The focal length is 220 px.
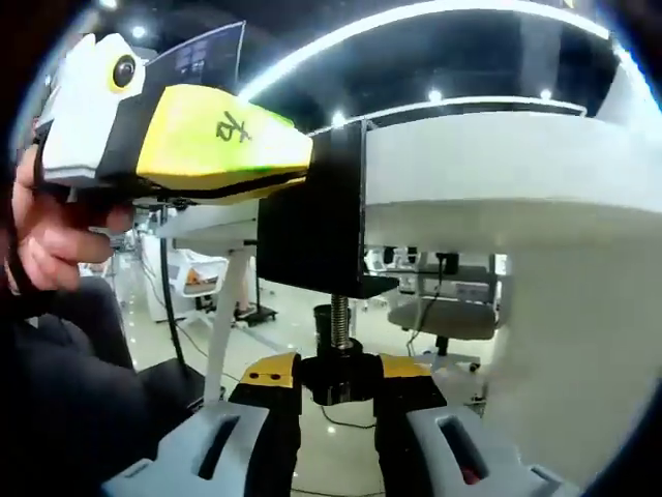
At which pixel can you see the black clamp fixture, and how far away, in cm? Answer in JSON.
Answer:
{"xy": [316, 212], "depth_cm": 6.4}

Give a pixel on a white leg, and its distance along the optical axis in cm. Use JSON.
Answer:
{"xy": [230, 311], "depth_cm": 61.6}

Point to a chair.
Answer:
(445, 316)

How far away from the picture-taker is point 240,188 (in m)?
0.057

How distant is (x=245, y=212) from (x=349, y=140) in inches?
2.44

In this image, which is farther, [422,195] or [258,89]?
[258,89]

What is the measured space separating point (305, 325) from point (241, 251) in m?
1.450

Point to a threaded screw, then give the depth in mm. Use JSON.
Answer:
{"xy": [338, 316], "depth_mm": 86}

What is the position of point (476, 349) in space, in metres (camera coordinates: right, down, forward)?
(0.984, 0.742, 1.241)

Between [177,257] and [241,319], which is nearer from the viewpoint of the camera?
[177,257]

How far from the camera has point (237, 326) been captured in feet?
5.459

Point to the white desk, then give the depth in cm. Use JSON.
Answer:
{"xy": [497, 176], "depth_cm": 3.8}

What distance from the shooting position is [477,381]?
0.850 m

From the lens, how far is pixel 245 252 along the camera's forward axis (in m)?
0.618

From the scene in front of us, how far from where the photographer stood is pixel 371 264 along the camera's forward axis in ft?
8.459

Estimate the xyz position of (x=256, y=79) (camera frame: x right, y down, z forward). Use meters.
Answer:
(-1.069, -2.109, 1.961)

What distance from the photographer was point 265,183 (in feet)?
0.192

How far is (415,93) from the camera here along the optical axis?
2.536 meters

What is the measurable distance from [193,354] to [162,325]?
66.9 cm

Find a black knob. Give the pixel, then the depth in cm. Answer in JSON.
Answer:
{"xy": [341, 381], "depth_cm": 8.2}

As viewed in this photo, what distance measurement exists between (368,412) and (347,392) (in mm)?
961

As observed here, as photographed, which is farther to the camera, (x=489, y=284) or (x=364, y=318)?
(x=364, y=318)

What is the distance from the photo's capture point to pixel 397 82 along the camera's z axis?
238.5 cm
